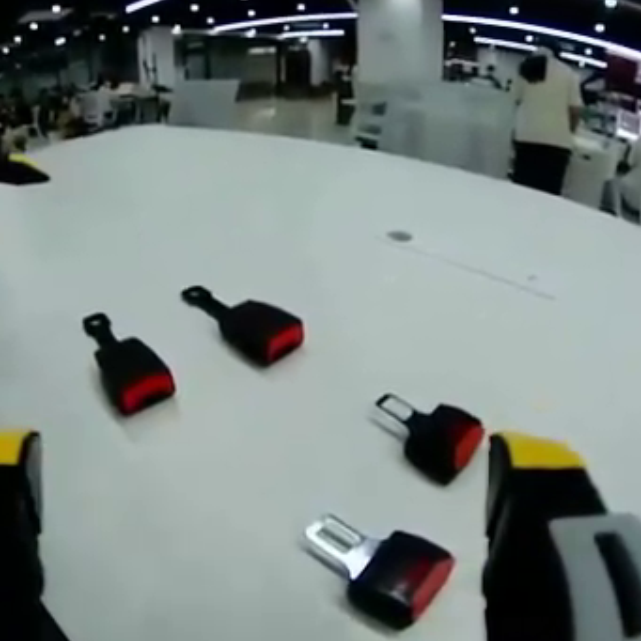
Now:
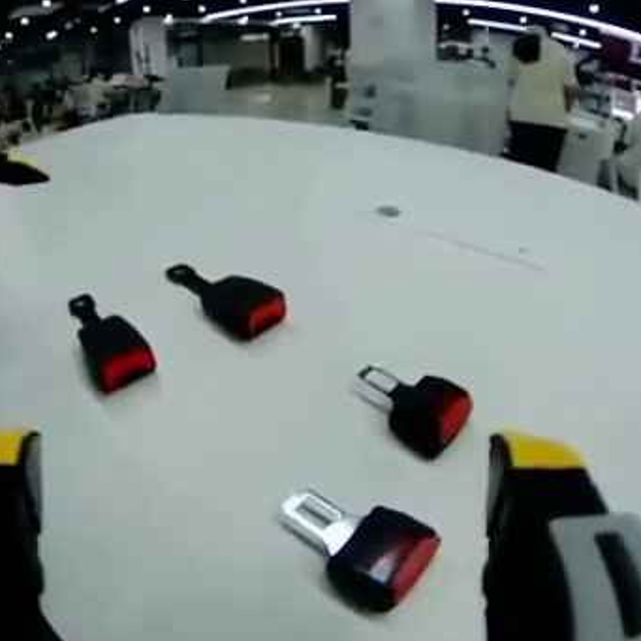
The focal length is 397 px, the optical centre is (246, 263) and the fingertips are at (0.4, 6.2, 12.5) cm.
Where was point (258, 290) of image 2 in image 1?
[276, 316]
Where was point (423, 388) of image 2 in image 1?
[438, 416]
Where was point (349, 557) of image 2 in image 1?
[371, 580]
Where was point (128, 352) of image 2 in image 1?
[148, 375]
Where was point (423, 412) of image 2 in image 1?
[438, 440]
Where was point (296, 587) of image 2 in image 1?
[314, 606]
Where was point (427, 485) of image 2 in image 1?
[442, 510]
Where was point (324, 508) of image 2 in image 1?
[344, 532]
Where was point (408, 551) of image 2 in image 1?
[426, 573]
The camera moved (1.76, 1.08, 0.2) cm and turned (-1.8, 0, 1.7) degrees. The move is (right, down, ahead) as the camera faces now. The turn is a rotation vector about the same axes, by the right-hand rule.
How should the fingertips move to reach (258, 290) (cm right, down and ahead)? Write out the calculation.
Same point in image 1: (276, 316)
Lens distortion: small
Without the rotation = (276, 316) rotated by (1.8, 0, -1.7) degrees = (277, 302)
Shift in x = 277 - 258 = 19 px
Pixels from centre = 277 - 246 = 31 px
Depth = (focal length * move right - pixels from centre * move ahead) / shift = (397 * 1.76 - 31 * 0.2) / 19 = (698.72 - 6.2) / 19 = 692.52 / 19 = 36.4 cm
Right of the camera = (x - centre x) * depth / focal length = (258 - 246) * 36.4 / 397 = 1.1 cm
Down from the camera = (y - centre y) * depth / focal length = (290 - 263) * 36.4 / 397 = 2.5 cm
From the fingertips = (right, down, depth) - fingertips = (1.1, 2.5, 36.4) - (0.4, 6.2, 12.5) = (0.7, -3.7, 23.9) cm
Would closing now pinch that exact spot? no
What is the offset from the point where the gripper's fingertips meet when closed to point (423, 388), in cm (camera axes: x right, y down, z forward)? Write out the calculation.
Same point in image 1: (438, 416)
Lens distortion: too large to triangulate
Estimated depth ~ 24.2 cm
Right of the camera ~ 12.1 cm
Down from the camera ~ 8.5 cm
From the fingertips = (right, down, depth) - fingertips = (12.1, 8.5, 24.2) - (0.4, 6.2, 12.5) = (11.7, 2.3, 11.7) cm
Would closing now pinch that exact spot? no
